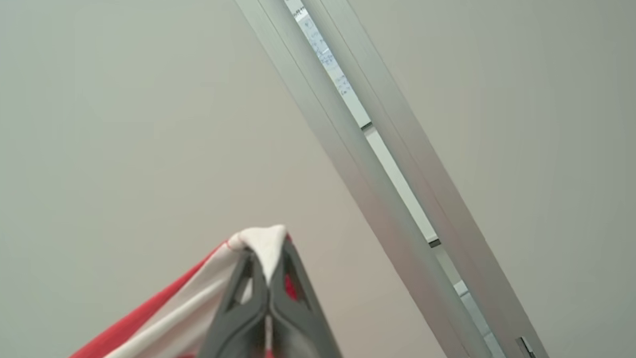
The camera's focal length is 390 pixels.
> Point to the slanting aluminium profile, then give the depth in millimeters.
<409, 139>, 391mm
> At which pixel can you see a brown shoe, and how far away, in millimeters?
No brown shoe visible
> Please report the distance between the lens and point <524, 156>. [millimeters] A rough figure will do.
353
